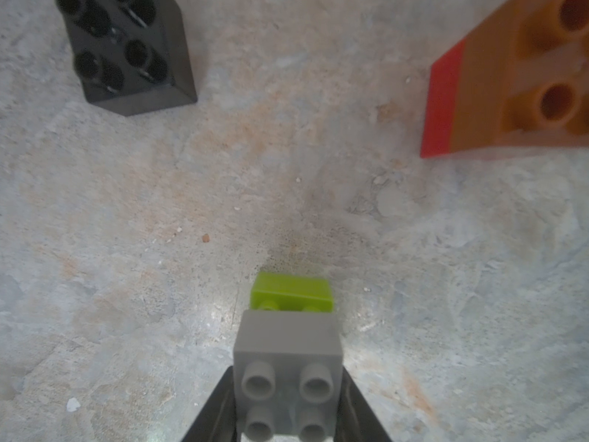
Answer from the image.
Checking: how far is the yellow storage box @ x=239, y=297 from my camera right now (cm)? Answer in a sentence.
I don't see any yellow storage box in this image.

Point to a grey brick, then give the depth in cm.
x=288, y=344, 7.4 cm

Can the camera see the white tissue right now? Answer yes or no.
no

